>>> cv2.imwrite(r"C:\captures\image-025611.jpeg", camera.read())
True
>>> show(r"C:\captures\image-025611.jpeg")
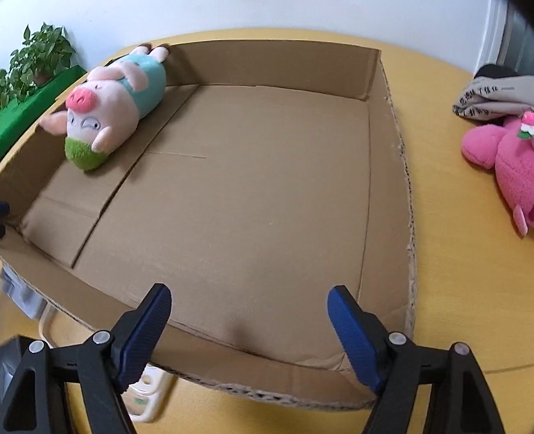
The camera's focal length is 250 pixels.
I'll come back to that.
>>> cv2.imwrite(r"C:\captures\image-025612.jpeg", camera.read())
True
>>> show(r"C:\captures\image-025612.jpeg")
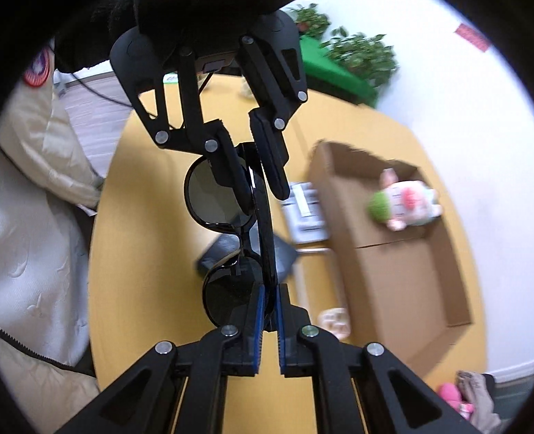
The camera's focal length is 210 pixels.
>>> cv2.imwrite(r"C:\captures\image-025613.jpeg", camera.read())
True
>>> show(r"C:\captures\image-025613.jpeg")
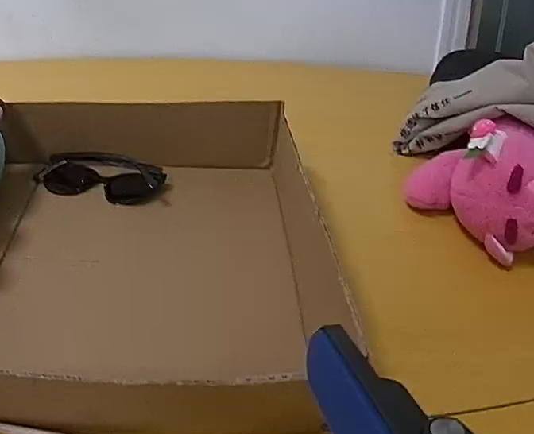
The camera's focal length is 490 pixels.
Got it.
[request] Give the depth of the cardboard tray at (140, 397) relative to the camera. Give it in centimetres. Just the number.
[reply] 23.8
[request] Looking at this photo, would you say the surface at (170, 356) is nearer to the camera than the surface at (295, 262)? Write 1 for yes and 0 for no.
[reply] 1
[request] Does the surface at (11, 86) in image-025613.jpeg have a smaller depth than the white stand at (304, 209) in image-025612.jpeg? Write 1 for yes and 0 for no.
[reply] 0
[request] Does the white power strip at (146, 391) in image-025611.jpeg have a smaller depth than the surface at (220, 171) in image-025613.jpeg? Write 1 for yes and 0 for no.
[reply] 1
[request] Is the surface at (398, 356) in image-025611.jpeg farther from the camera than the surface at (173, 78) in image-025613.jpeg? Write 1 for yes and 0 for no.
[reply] 0
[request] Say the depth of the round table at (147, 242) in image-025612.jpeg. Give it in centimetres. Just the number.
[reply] 28.4
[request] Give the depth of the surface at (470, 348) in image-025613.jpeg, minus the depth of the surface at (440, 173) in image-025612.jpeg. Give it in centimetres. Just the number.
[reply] -36.1
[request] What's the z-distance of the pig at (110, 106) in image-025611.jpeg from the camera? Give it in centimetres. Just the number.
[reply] 21.3
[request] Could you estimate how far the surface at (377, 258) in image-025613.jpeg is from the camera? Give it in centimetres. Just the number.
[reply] 47.4
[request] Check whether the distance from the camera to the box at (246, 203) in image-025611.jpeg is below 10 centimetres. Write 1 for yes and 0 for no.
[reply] 0
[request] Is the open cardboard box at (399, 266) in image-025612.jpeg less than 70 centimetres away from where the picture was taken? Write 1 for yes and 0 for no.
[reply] 1
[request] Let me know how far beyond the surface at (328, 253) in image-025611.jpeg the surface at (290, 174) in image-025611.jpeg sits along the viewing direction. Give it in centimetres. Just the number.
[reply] 4.5
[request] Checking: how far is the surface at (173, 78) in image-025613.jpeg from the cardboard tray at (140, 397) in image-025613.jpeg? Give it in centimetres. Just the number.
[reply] 70.9
